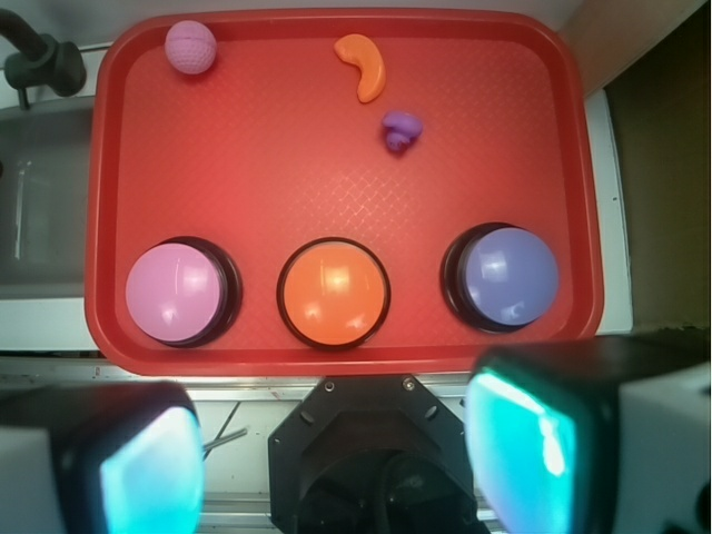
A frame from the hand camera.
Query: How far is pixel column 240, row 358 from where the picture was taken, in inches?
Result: About 11.0 inches.
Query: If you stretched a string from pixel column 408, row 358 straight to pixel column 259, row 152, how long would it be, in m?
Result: About 0.201 meters.
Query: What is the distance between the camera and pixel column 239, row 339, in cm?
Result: About 28.6 centimeters.
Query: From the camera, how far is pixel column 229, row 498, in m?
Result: About 0.282 meters.
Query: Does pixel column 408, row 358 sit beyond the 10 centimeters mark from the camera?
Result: Yes.
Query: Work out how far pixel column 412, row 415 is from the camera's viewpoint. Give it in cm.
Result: About 25.6 centimeters.
